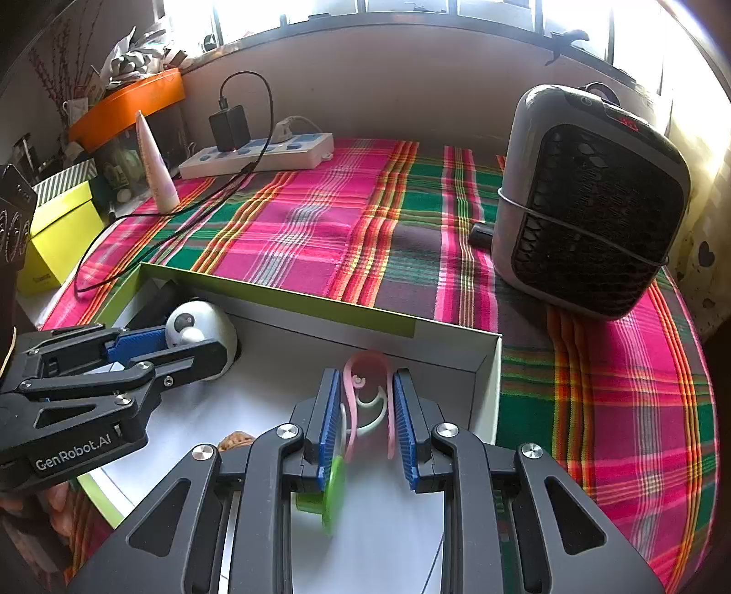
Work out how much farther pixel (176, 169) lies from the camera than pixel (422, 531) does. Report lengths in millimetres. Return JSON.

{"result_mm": 328}

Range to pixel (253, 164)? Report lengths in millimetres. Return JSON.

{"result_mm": 290}

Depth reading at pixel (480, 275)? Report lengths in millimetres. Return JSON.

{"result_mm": 176}

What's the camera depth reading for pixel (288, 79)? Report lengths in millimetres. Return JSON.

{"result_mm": 346}

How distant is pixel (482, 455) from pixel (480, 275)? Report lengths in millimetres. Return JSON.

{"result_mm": 135}

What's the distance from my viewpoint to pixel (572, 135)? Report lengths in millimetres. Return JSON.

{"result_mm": 83}

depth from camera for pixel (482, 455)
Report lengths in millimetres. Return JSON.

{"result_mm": 66}

